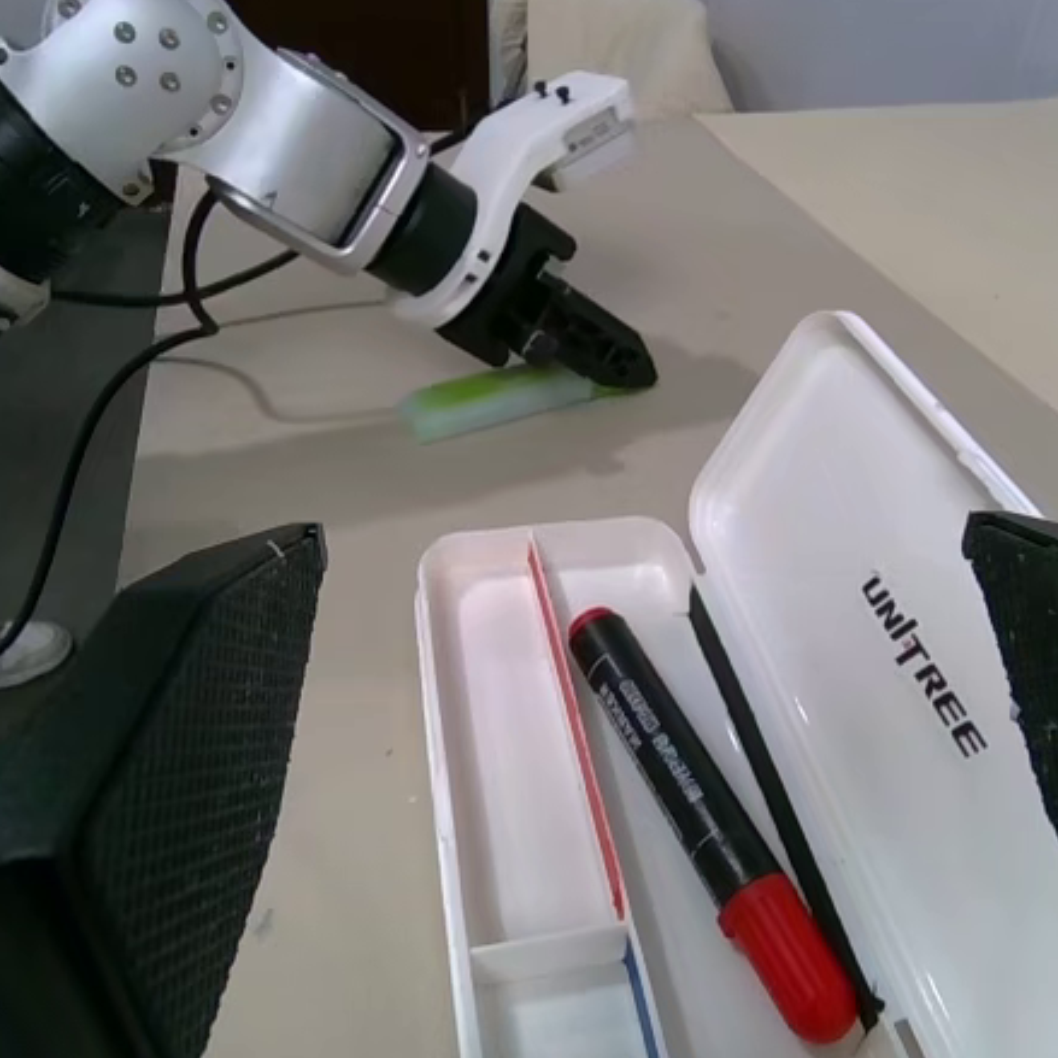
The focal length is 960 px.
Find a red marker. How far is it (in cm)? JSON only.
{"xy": [765, 917], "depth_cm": 20.7}
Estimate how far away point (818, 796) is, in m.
0.236
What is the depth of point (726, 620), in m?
0.277
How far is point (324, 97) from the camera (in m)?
0.295
